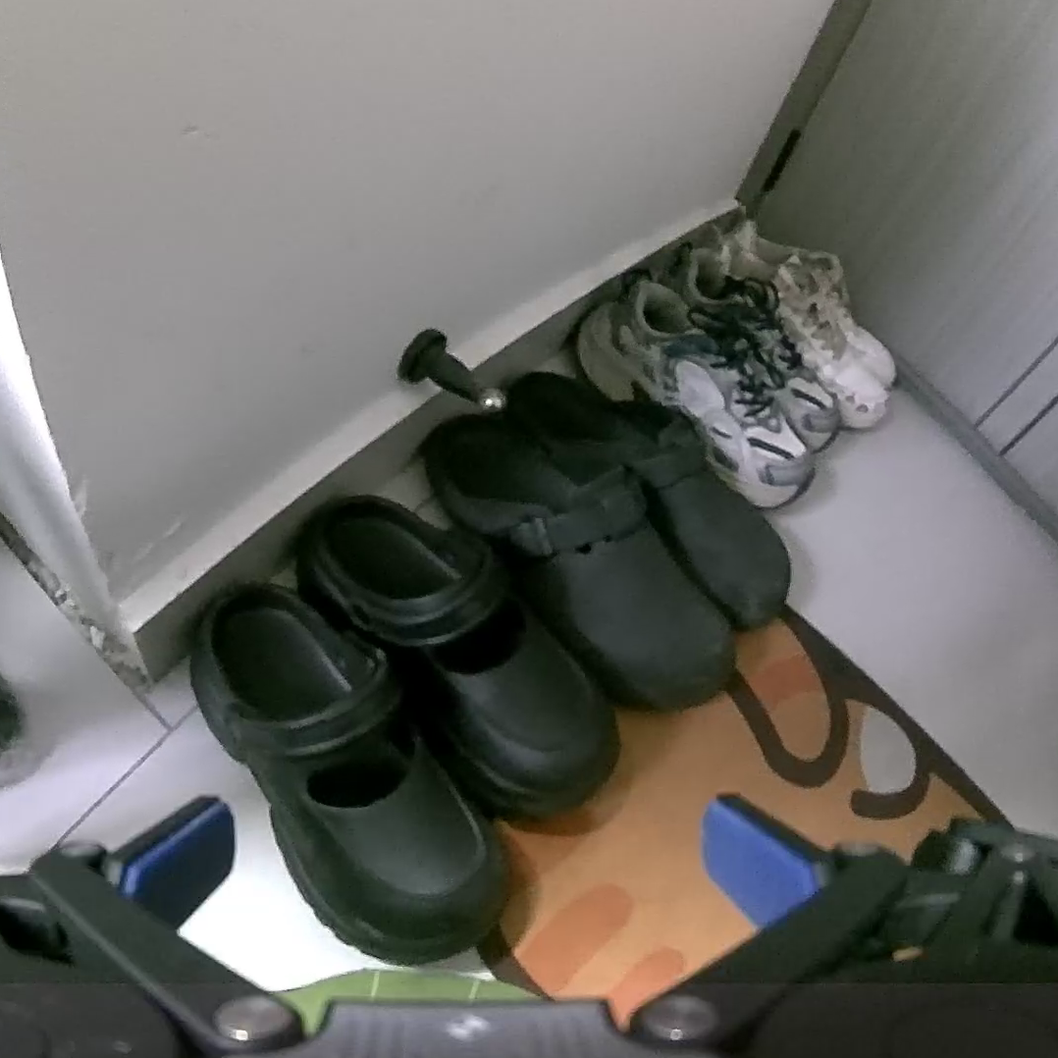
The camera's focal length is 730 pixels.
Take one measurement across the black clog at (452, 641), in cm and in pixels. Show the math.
Actual span ≈ 25.2 cm
Opposite edges: (339, 501), (583, 801)
Apparent span = sqrt((583 - 339)^2 + (801 - 501)^2) = 387 px
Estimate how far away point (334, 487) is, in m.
0.48
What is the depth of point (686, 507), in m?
0.52
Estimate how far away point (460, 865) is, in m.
0.37
